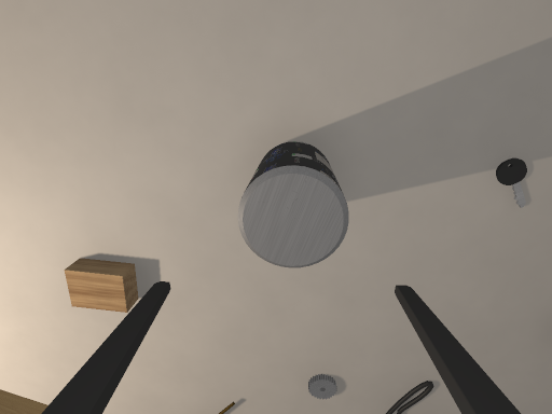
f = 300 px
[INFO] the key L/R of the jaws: right
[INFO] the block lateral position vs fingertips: left 0.198 metres
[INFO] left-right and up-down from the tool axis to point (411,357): right 0.163 metres and down 0.238 metres
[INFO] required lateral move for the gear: right
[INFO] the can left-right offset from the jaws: right 0.008 metres
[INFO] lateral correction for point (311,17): right
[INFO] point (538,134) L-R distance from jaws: right 0.231 metres
